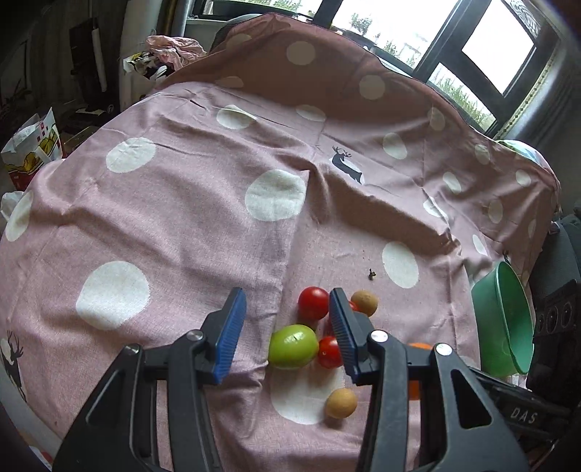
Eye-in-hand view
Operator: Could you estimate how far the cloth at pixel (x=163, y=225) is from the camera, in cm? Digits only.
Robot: 18.3
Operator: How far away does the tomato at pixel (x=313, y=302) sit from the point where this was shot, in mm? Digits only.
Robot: 174
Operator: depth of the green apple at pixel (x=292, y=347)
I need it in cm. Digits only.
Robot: 13.7
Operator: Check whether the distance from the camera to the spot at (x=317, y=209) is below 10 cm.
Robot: No.
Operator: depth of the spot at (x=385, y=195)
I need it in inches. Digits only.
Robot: 13.3
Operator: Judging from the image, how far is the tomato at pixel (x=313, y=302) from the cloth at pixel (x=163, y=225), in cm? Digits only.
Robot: 15.1
